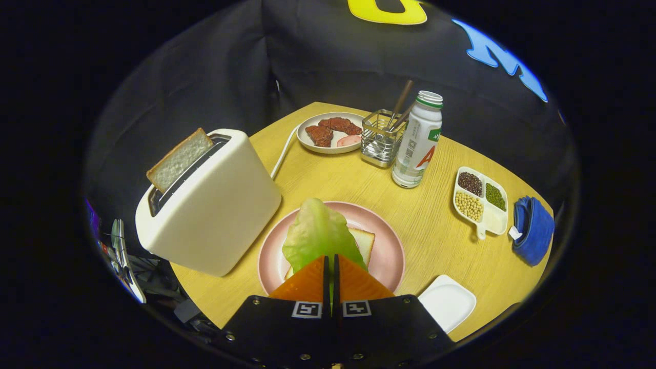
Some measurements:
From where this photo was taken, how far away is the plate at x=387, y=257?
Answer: around 8.4 inches
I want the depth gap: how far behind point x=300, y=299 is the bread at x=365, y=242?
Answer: around 5.8 inches
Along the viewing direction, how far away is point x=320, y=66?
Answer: around 19.2 inches
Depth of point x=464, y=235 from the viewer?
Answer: around 8.7 inches
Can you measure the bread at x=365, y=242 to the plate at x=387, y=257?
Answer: around 1.7 inches
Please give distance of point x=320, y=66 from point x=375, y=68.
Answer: around 9.1 inches
